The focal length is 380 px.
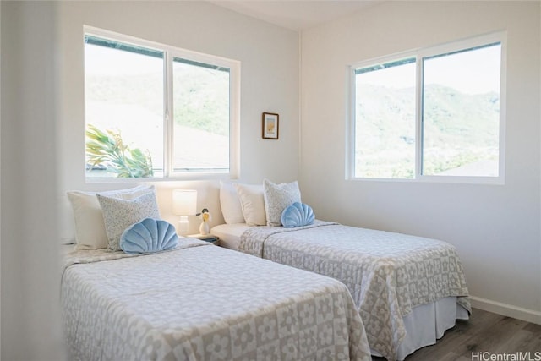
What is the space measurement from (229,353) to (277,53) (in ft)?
11.9

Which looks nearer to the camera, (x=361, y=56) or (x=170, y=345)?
(x=170, y=345)

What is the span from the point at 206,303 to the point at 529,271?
102 inches

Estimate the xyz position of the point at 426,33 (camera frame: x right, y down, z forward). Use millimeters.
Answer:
(1423, -1342, 3434)

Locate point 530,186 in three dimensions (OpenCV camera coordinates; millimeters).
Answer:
(1971, 45, 2854)

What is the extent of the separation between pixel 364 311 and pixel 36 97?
91.0 inches

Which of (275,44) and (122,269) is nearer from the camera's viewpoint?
(122,269)

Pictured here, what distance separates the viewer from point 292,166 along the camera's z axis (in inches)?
180

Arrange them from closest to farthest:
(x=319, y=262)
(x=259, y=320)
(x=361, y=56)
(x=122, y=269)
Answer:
(x=259, y=320) → (x=122, y=269) → (x=319, y=262) → (x=361, y=56)

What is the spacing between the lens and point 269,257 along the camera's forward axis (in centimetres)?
303

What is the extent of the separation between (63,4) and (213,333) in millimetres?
2759

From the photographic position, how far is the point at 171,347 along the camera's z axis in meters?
1.31

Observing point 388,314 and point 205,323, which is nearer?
point 205,323

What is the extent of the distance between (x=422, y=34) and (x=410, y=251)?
2.10 meters

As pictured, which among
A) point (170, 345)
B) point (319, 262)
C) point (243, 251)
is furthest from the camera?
point (243, 251)

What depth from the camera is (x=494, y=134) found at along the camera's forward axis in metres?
3.12

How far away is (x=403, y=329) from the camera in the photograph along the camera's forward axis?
2207 millimetres

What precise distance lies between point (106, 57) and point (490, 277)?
370cm

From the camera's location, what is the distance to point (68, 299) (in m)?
1.96

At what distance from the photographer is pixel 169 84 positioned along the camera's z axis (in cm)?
357

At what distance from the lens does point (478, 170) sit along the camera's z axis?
3.21 meters

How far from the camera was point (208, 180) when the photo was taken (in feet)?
12.5

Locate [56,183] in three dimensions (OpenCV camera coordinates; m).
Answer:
(-0.23, 0.00, 0.40)
